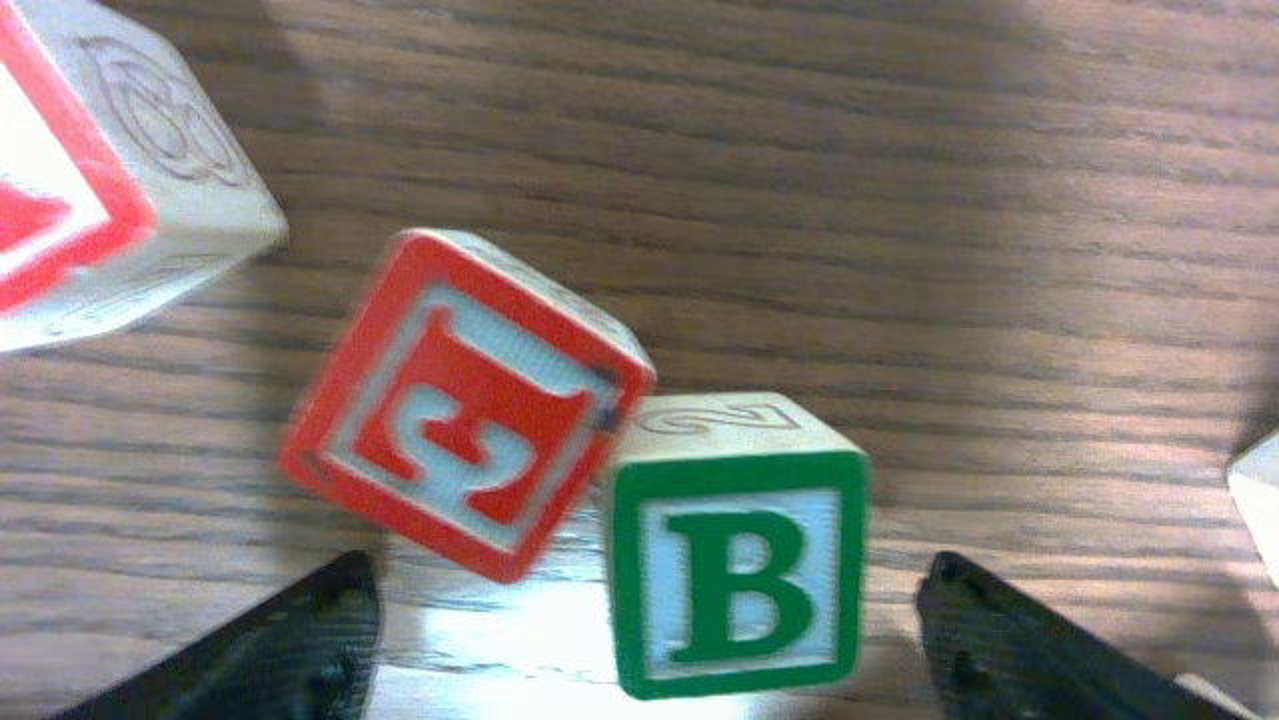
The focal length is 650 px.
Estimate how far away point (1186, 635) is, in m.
0.120
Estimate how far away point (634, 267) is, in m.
0.096
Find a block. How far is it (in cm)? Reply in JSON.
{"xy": [486, 379], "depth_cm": 6.7}
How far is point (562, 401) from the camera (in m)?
0.068
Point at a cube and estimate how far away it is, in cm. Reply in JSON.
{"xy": [140, 209], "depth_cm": 6.1}
